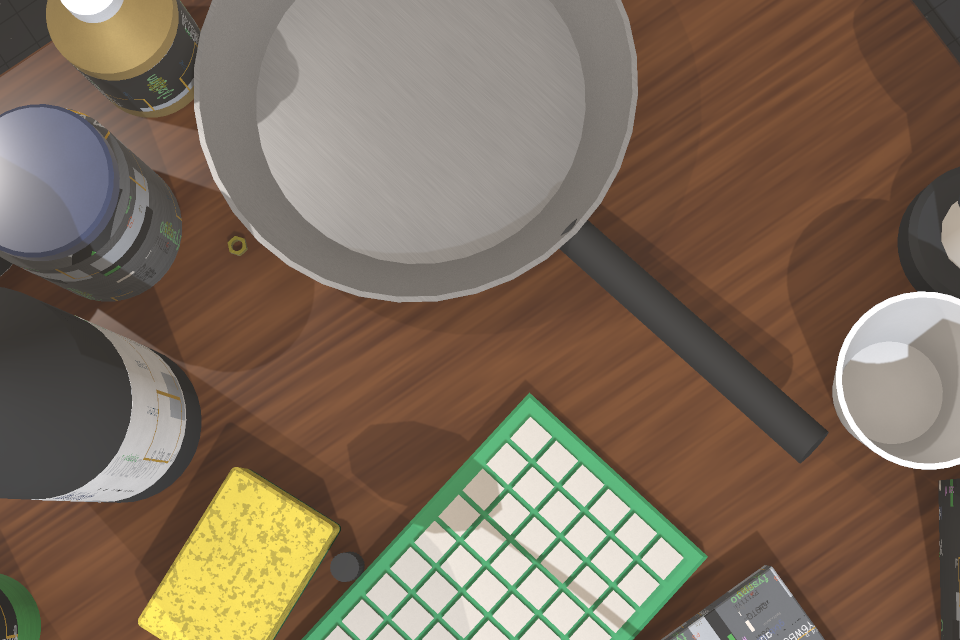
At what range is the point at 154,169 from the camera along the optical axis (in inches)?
36.44

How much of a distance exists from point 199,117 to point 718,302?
0.987 ft

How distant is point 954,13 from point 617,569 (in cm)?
100.2

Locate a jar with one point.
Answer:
[82, 205]

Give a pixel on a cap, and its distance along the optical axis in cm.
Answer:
(347, 566), 86.7 cm

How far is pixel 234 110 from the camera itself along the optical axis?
90.7 centimetres

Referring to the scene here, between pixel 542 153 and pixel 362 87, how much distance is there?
0.11m

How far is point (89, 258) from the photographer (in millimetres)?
798

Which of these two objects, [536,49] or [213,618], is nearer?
[213,618]

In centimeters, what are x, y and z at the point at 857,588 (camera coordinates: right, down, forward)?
(20.4, 14.5, 88.3)

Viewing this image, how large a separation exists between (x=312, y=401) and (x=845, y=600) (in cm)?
31.0

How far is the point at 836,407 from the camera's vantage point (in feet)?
2.85

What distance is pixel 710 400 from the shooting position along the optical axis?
0.90 metres

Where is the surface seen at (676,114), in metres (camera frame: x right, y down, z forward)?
(0.110, -0.115, 0.918)

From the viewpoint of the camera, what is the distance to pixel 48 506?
0.91m

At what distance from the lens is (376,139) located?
91.9 cm

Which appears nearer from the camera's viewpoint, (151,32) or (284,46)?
(151,32)

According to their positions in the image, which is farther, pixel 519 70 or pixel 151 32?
pixel 519 70

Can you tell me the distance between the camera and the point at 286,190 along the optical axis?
91.7 cm
